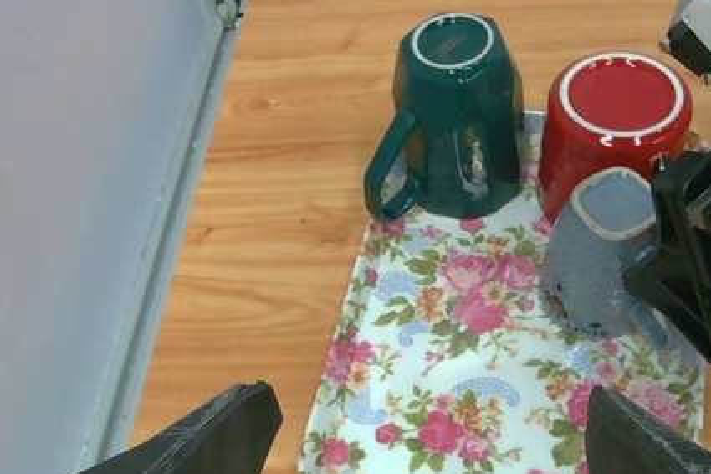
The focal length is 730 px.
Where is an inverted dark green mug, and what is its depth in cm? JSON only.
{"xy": [459, 99], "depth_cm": 41.0}
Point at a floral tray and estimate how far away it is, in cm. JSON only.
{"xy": [459, 426], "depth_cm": 41.4}
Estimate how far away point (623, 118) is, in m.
0.40
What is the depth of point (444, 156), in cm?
44.3
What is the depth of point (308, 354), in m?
0.45
